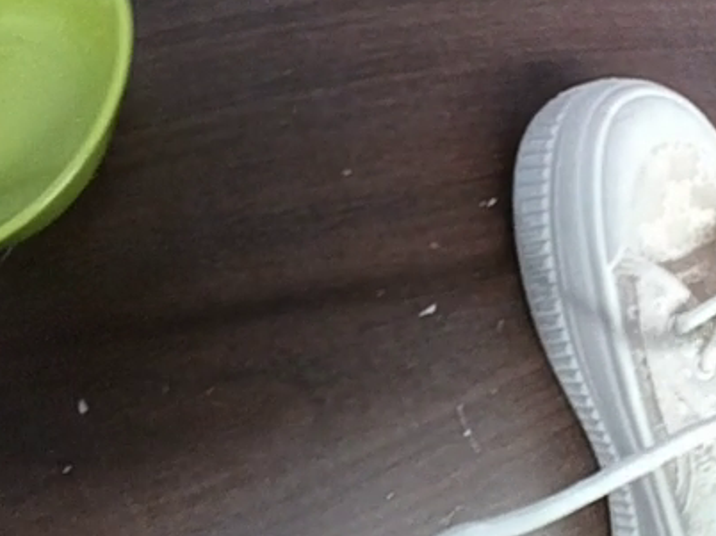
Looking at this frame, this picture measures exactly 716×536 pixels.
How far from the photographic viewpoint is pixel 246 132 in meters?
0.205

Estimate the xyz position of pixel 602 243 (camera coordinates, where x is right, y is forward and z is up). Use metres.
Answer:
(0.076, 0.175, 0.008)

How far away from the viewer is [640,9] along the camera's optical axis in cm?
25.5

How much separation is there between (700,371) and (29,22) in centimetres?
25.3

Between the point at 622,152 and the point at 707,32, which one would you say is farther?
the point at 707,32

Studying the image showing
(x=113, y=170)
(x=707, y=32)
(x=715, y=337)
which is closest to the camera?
(x=715, y=337)

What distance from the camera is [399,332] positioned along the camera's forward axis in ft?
0.666

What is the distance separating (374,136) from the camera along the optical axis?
214mm

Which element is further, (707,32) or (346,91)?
(707,32)

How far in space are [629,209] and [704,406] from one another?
67 millimetres

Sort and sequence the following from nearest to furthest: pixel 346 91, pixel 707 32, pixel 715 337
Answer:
pixel 715 337 → pixel 346 91 → pixel 707 32

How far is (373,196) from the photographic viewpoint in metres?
0.210

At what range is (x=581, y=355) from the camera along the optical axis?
187 mm

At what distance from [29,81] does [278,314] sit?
0.119m

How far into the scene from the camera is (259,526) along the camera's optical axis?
7.18 inches

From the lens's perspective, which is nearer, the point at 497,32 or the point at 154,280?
the point at 154,280

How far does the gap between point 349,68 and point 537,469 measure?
16.4 cm

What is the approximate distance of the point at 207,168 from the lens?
20.0 cm

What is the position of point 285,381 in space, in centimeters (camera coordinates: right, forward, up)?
(-2.4, 19.3, -3.7)

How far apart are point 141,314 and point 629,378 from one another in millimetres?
157

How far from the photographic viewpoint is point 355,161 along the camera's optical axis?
21.1cm

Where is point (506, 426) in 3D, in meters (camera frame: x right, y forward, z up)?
(0.053, 0.205, -0.057)

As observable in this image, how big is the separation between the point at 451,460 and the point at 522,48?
0.548 feet
